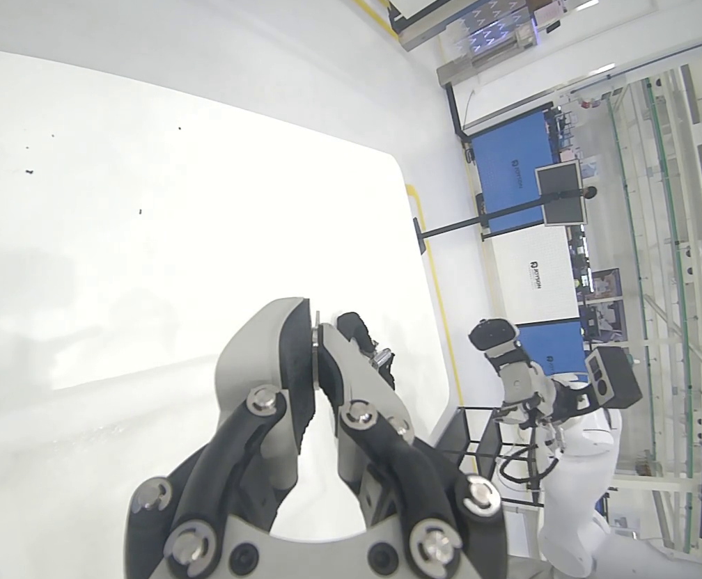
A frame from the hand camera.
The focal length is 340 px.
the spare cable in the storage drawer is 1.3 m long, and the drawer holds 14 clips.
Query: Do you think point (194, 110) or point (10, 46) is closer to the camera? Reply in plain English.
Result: I'd say point (194, 110).
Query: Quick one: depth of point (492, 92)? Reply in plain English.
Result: Around 4.14 m.
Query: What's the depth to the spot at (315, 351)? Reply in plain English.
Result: Roughly 0.12 m.
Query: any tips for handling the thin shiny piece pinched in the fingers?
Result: keep a steady, gentle grip so it doesn't twist or slip out.
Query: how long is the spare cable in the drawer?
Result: the spare cable is 1.3 m long.
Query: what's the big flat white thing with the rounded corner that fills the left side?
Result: table
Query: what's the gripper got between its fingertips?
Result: a thin, silvery metal piece
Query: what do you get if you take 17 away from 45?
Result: 28
